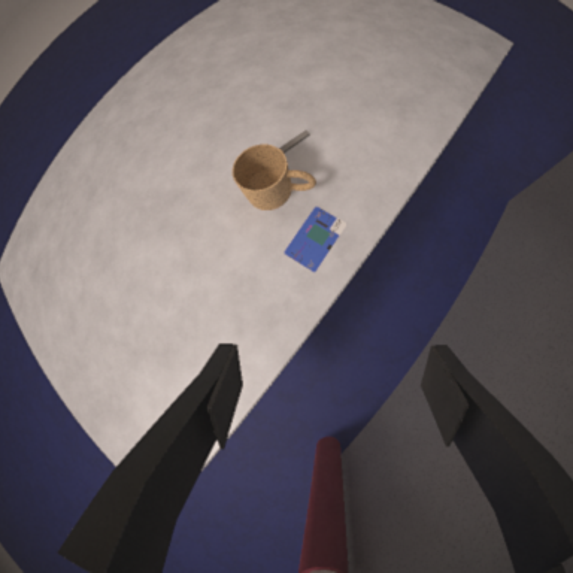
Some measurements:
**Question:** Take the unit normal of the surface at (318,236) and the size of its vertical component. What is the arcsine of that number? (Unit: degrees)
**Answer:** 90°.

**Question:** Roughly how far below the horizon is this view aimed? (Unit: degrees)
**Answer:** 79°.

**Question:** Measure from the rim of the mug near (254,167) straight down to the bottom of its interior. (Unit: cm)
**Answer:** 6.4 cm.

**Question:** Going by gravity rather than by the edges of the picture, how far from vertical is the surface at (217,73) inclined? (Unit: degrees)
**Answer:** 90°.

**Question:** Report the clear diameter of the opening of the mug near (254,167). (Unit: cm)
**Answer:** 7.1 cm.

